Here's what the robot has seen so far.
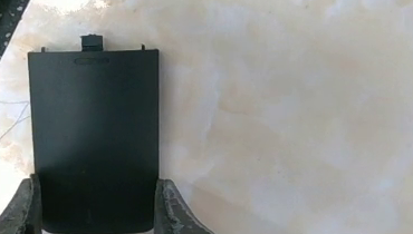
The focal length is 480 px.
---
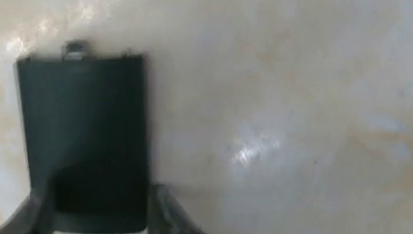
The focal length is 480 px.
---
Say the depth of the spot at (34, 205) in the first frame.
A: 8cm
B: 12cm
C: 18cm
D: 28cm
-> B: 12cm
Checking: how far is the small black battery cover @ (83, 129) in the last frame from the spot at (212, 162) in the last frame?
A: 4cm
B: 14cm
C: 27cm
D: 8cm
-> A: 4cm
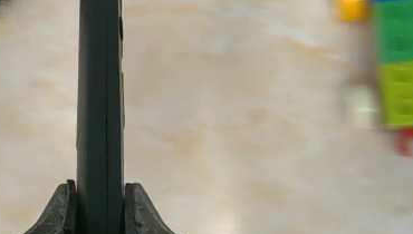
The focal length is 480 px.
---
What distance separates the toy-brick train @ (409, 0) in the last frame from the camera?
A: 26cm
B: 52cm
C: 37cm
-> A: 26cm
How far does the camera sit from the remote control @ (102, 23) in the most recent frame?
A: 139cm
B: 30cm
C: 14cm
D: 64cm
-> C: 14cm
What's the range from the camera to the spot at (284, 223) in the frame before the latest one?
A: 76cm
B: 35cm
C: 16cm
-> C: 16cm
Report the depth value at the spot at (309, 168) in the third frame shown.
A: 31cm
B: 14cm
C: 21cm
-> A: 31cm
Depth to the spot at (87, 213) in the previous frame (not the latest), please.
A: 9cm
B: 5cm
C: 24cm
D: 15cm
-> D: 15cm
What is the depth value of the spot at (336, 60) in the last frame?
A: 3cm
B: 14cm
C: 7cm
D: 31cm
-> D: 31cm
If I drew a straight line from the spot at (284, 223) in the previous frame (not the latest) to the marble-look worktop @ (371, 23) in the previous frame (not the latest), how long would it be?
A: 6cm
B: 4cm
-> A: 6cm
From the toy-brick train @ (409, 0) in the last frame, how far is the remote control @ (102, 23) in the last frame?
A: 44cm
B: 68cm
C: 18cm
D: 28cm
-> C: 18cm
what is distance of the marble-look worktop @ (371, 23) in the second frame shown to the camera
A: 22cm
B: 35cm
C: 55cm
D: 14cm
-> D: 14cm
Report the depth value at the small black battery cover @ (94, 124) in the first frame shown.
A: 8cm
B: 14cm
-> B: 14cm
